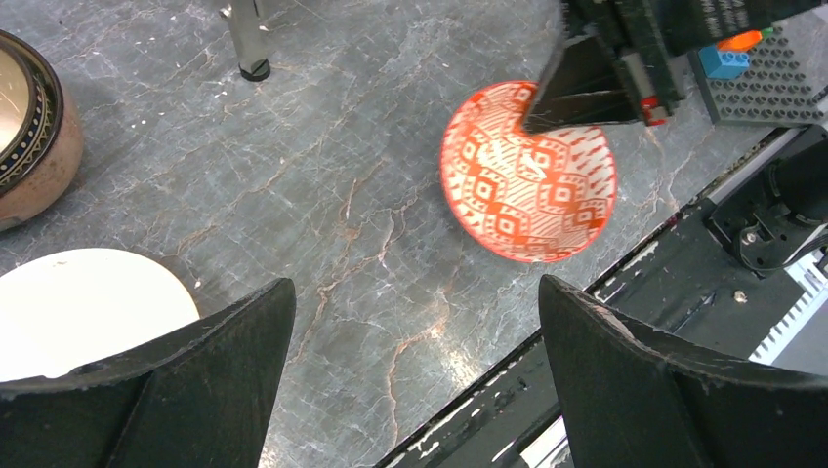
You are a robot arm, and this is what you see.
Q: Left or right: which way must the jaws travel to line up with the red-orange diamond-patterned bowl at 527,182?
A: right
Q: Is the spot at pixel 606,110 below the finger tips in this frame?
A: no
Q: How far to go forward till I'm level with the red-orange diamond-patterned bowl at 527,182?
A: 14.3 centimetres
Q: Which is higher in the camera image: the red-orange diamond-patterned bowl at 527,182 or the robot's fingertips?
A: the red-orange diamond-patterned bowl at 527,182
